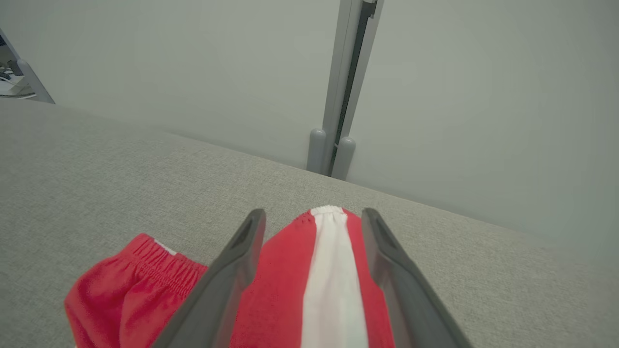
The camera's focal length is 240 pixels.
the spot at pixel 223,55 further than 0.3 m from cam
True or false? True.
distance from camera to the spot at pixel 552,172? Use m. 0.438
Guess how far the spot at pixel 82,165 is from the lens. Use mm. 236
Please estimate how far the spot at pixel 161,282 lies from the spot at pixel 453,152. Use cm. 52.6
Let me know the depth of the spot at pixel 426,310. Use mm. 61
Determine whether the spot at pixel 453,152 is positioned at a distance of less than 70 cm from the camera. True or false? True.
